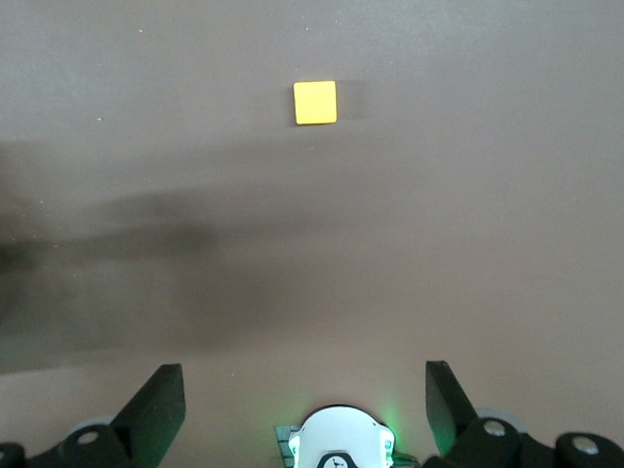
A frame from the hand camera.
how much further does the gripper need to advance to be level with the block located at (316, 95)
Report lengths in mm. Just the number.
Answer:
348
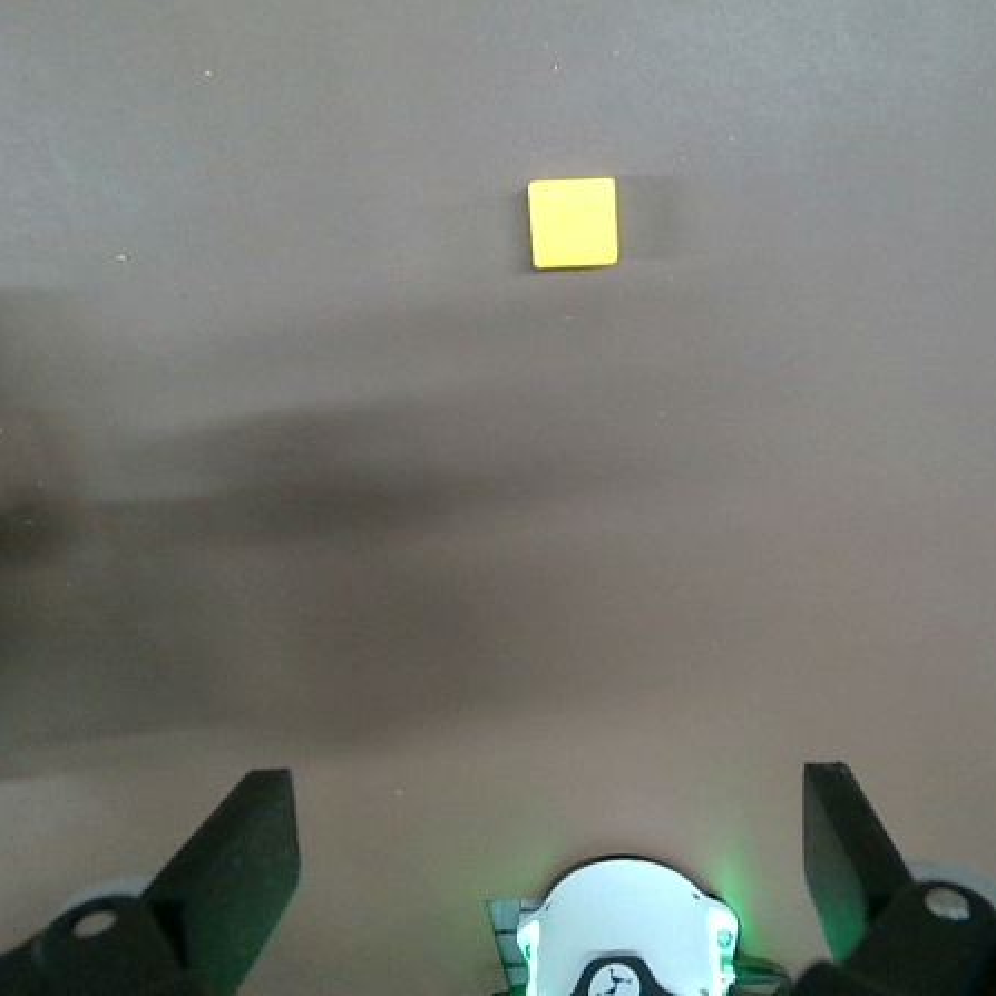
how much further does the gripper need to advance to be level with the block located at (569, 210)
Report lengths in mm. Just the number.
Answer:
349
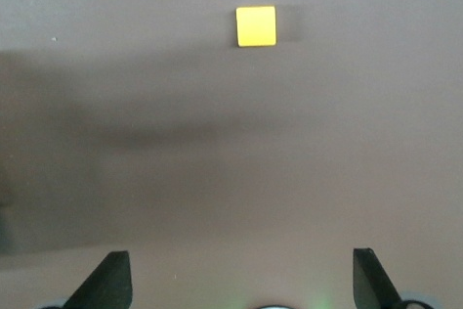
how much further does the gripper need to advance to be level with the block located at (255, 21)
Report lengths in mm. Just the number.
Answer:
338
